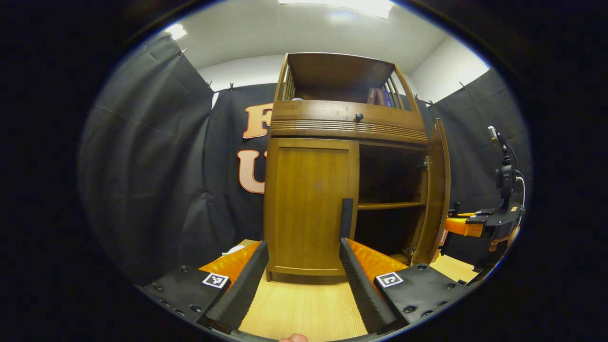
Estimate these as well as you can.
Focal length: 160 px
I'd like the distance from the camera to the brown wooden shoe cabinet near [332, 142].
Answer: Around 17.6 in.
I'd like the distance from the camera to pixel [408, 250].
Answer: Around 17.2 in.
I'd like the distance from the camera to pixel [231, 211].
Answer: Around 39.3 in.
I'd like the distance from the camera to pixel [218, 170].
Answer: Around 38.2 in.
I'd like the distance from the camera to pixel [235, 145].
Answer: Around 38.9 in.
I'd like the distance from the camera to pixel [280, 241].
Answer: Around 17.2 in.
